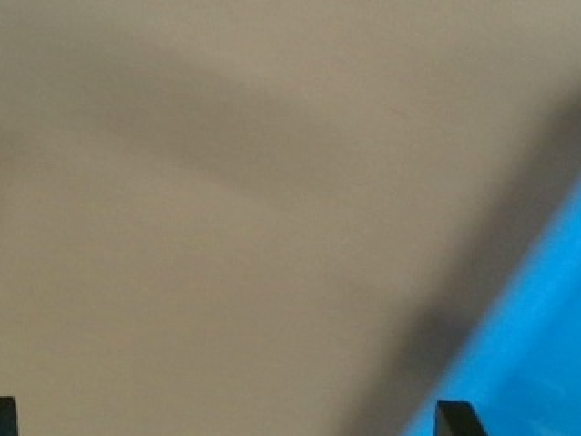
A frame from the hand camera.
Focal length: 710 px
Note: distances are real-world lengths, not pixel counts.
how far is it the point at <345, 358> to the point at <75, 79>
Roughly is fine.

0.16 m

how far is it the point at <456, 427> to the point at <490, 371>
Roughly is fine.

0.13 m

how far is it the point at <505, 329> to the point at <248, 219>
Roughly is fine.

0.11 m

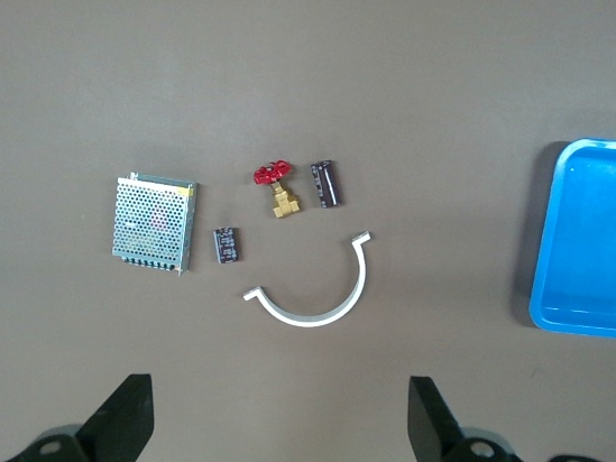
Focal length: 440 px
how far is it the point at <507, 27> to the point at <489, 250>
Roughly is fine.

0.30 m

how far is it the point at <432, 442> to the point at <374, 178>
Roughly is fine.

0.51 m

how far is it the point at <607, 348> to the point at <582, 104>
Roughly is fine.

0.35 m

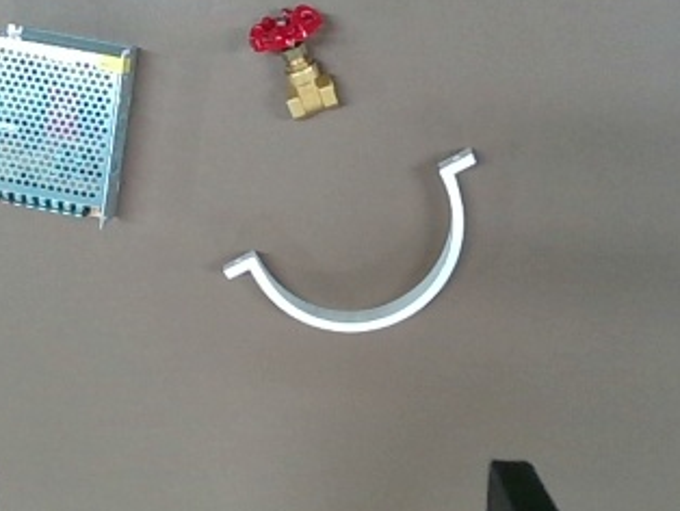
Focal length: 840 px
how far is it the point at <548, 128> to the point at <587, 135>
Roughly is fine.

0.03 m

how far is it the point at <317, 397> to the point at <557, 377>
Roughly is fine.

0.19 m

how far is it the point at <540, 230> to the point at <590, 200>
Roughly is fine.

0.04 m

